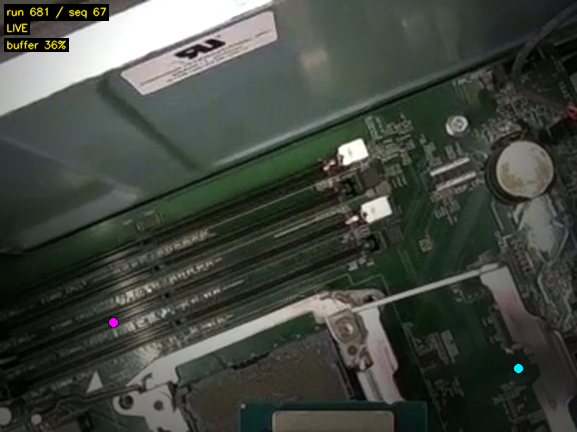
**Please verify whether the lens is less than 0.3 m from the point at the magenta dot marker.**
Yes

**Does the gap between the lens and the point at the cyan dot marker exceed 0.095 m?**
Yes

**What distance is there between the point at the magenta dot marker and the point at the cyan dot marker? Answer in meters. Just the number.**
0.144

